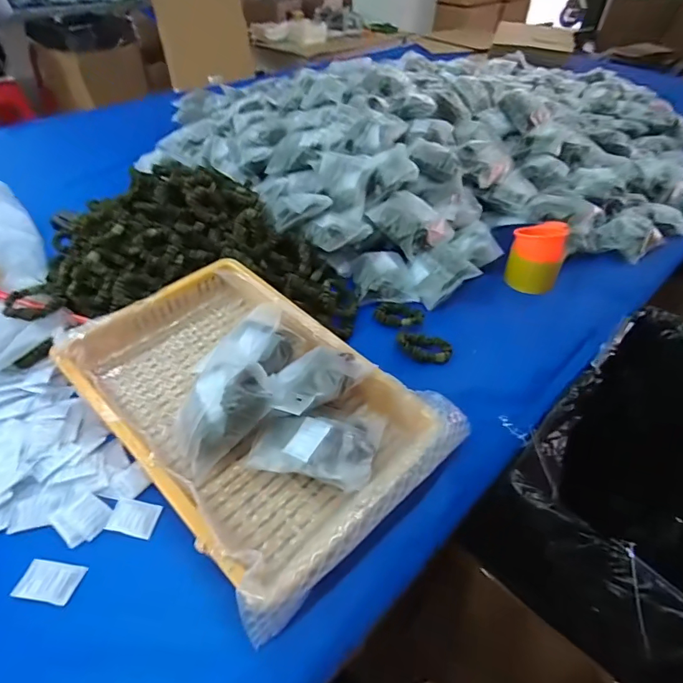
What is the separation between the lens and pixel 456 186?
31.80 inches

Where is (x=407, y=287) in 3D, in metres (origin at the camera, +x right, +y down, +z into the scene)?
(0.104, -0.086, 0.711)

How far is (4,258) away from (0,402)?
26.2 centimetres

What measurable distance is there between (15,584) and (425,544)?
1.222 ft

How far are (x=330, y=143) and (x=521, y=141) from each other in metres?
0.46

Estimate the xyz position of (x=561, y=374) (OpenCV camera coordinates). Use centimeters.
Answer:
(30.0, 4.5, 61.1)

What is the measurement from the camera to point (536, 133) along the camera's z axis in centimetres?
98.9

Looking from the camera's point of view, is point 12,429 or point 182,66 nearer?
point 12,429

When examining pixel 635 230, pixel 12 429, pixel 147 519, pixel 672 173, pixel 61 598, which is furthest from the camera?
pixel 672 173

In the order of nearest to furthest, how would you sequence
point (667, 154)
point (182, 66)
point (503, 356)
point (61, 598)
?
point (61, 598) < point (503, 356) < point (667, 154) < point (182, 66)

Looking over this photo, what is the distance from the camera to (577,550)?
45.0 centimetres

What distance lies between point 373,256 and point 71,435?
0.49 metres

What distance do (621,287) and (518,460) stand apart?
450 millimetres

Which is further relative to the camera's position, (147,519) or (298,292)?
(298,292)

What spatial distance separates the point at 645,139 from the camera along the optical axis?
1.22 m

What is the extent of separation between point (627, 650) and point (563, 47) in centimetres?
204.7

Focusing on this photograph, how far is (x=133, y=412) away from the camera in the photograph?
1.713ft

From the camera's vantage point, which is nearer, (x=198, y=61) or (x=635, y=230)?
(x=635, y=230)

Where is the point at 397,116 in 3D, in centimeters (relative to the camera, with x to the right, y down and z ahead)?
(11.6, -46.3, 92.2)

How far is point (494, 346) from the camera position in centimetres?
66.9

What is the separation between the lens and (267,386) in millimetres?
478

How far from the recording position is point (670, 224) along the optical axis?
2.901ft

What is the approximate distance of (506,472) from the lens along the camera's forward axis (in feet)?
1.61
